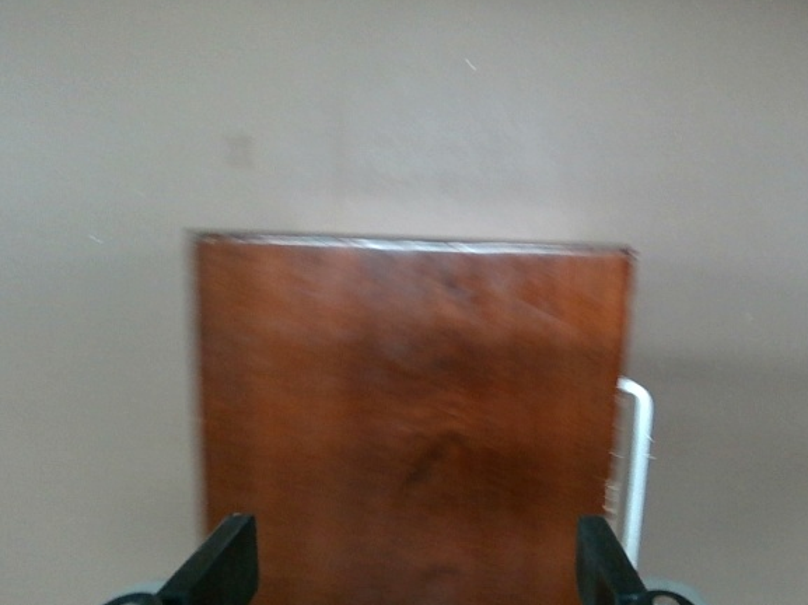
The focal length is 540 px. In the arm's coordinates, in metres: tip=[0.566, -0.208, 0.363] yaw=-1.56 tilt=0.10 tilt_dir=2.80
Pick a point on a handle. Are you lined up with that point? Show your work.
Handle: pixel (636, 471)
Going straight down, the gripper lands at: (444, 384)
Gap right in the picture ≈ 0.143 m
Gap up in the picture ≈ -0.098 m
Picture right, in the arm's axes = (cos(yaw), sin(yaw)) = (cos(-1.56), sin(-1.56)) = (0.011, -1.000)
Picture up, in the arm's axes = (-sin(yaw), cos(yaw)) = (1.000, 0.011)
Move = gap right × picture right + gap up × picture up = 0.143 × (0.011, -1.000) + (-0.098) × (1.000, 0.011) = (-0.096, -0.144) m
Target = tip + move = (0.566, -0.208) + (-0.096, -0.144) = (0.470, -0.352) m
Distance to move = √((-0.096)² + (-0.144)²) = 0.173 m
Lined up (within 0.02 m)? 0.173 ≥ 0.02, so no
